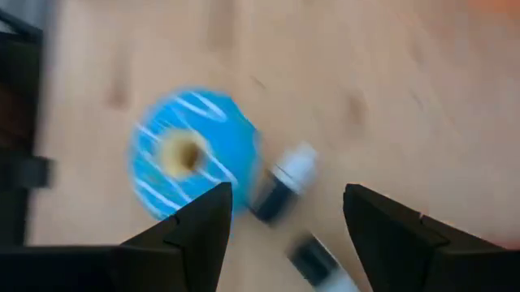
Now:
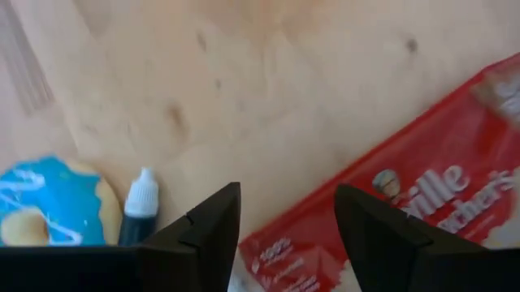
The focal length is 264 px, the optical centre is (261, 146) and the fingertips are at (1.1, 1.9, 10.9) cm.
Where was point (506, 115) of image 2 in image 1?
out of view
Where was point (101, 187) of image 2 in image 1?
[261, 143]
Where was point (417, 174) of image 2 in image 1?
out of view
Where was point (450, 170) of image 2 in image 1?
out of view
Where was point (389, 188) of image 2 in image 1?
out of view
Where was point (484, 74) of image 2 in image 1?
out of view
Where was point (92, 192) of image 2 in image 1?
[255, 144]
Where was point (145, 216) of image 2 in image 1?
[294, 188]
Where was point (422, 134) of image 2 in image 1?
out of view
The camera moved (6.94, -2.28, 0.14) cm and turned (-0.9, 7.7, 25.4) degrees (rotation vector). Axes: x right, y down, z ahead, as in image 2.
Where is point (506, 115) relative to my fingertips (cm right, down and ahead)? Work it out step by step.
In image 1: out of view, so can't triangulate
Estimated depth: about 10.7 cm
Right of the camera: about 10.1 cm
Down from the camera: about -1.3 cm
From the fingertips = (right, down, depth) - fingertips = (10.1, -1.3, 10.7) - (1.1, 1.9, 10.9) = (9.0, -3.2, -0.2) cm
Between the fingers? no
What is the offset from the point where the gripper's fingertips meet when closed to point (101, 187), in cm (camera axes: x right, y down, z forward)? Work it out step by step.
In image 1: (261, 143)
Lens distortion: small
With the camera's turn undone = (261, 143) rotated by (0.9, -7.7, -25.4) degrees = (224, 147)
Shift in x = 224 - 101 = 123 px
Pixels from centre = 224 - 261 = -37 px
Depth = (focal length * move right - pixels from centre * move ahead) / shift = (264 * 6.94 - (-37) * 0.14) / 123 = (1832.16 - (-5.18)) / 123 = 1837.34 / 123 = 14.9 cm
Right of the camera = (x - centre x) * depth / focal length = (101 - 261) * 14.9 / 264 = -9.0 cm
Down from the camera = (y - centre y) * depth / focal length = (187 - 146) * 14.9 / 264 = 2.3 cm
From the fingertips = (right, down, depth) - fingertips = (-9.0, 2.3, 14.9) - (1.1, 1.9, 10.9) = (-10.1, 0.4, 4.0) cm
Between the fingers? no
